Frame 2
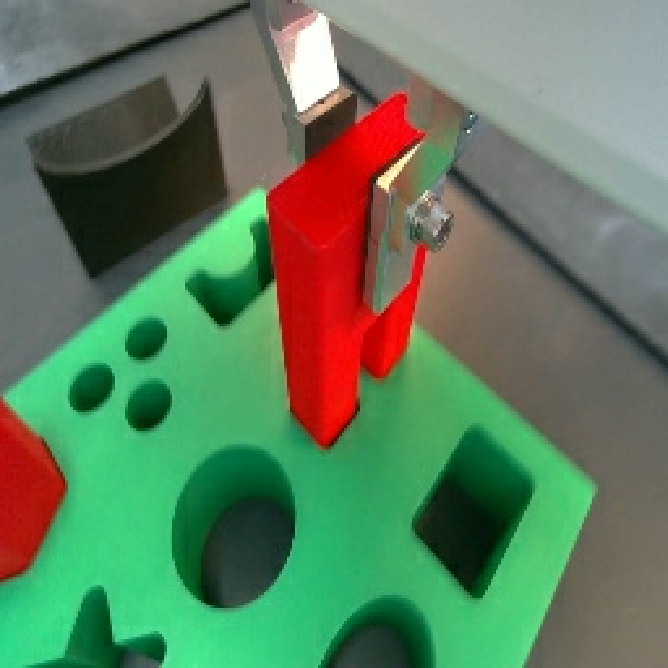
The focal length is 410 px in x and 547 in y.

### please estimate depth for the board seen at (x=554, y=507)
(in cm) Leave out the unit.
17.7

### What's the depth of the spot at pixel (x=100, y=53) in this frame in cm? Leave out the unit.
42.9

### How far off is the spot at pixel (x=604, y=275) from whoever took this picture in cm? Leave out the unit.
28.7

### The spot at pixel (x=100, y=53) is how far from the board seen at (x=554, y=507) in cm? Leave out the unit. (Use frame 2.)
50.8

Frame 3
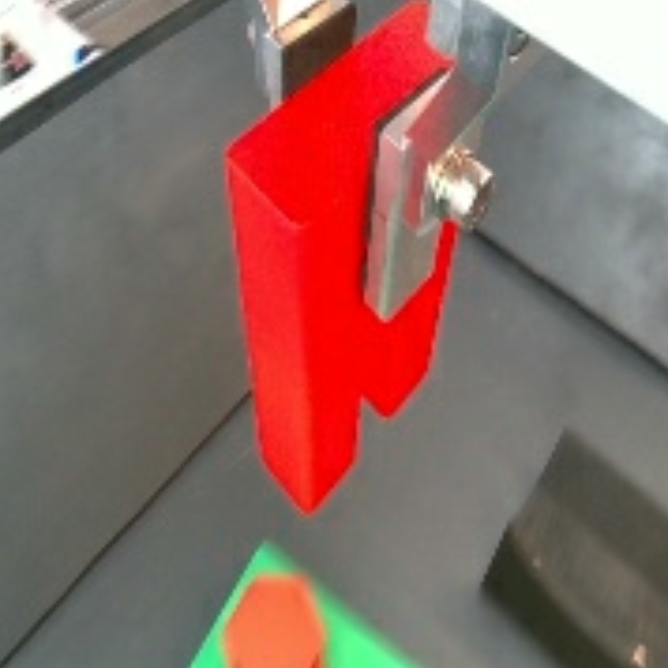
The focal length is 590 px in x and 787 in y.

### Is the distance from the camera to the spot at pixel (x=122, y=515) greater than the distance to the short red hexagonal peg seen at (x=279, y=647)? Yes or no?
Yes.

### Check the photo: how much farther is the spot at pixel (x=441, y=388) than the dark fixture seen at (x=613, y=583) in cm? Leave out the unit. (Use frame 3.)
8.6

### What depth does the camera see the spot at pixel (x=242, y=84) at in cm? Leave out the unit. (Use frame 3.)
47.7

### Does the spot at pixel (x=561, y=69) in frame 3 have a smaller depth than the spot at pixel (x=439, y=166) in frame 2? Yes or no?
No.

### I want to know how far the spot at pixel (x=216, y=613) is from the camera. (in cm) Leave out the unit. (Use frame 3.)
39.8

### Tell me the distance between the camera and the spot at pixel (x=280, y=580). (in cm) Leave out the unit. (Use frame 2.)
16.3

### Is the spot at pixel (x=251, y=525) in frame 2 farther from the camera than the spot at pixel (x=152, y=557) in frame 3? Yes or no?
No.

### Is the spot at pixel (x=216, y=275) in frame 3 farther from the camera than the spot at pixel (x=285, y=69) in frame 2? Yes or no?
Yes.

